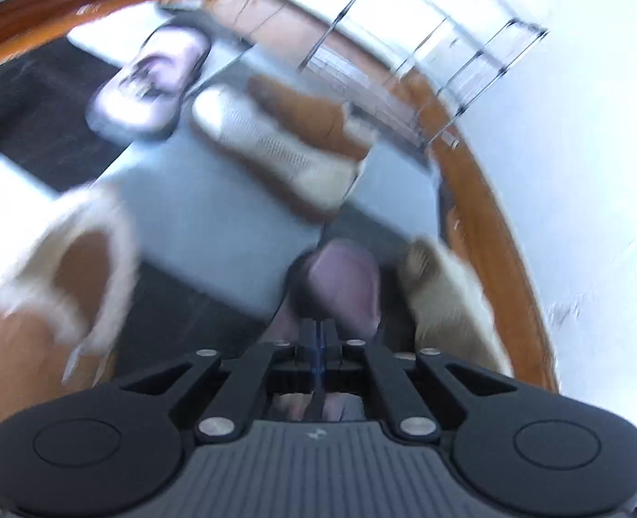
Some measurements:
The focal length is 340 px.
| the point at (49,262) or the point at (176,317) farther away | The point at (176,317) |
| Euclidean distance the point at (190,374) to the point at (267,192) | 429 millimetres |
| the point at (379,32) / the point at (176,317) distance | 1588 millimetres |
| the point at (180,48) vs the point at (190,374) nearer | The point at (190,374) |
